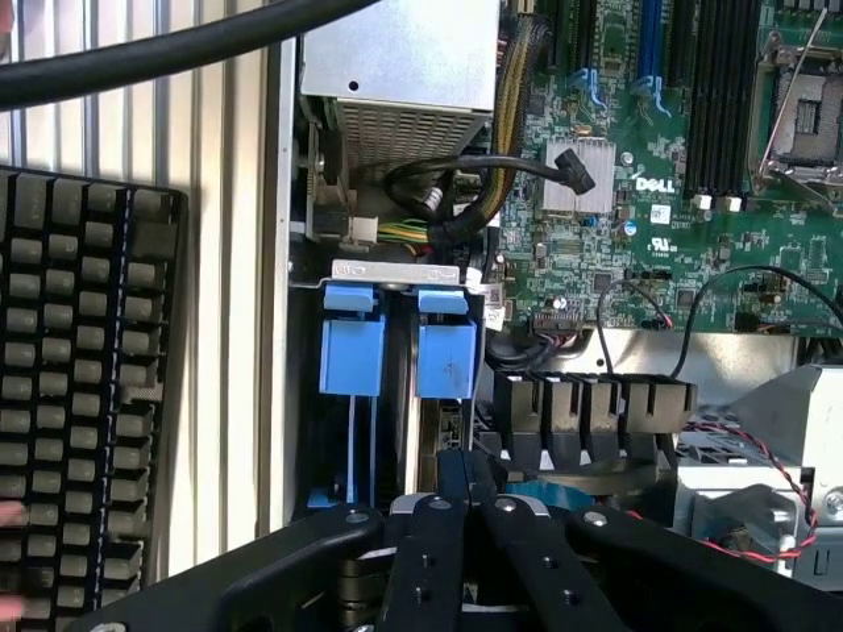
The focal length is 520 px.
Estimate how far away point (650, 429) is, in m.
0.266
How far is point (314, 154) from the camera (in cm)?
18.9
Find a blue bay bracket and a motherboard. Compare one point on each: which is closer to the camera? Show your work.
Blue bay bracket: pixel (445, 332), depth ≈ 18.4 cm
Motherboard: pixel (663, 91), depth ≈ 32.7 cm
Comparison: 18.4 < 32.7
Closer: blue bay bracket
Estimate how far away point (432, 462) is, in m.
0.196
